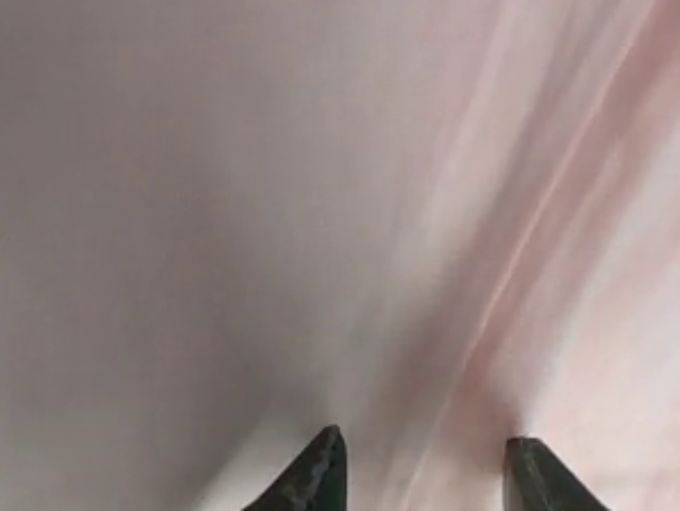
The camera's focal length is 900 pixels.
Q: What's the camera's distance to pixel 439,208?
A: 136 mm
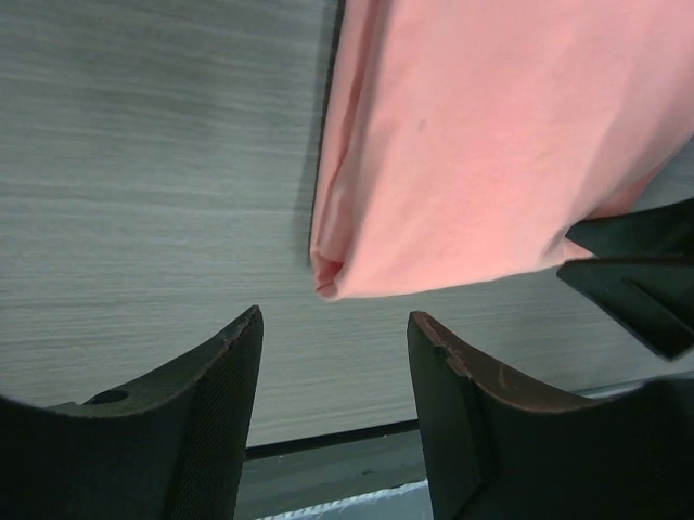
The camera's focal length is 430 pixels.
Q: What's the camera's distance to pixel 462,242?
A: 248 mm
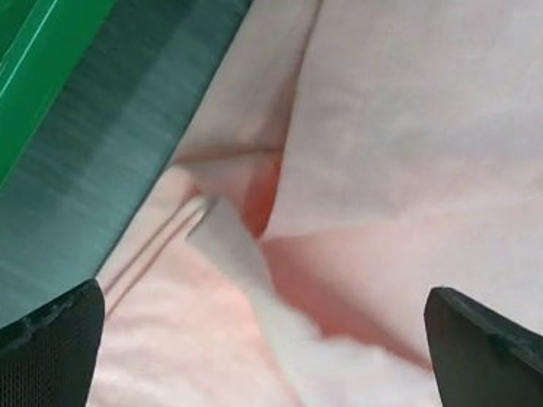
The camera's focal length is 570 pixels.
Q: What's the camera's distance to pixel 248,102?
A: 196 mm
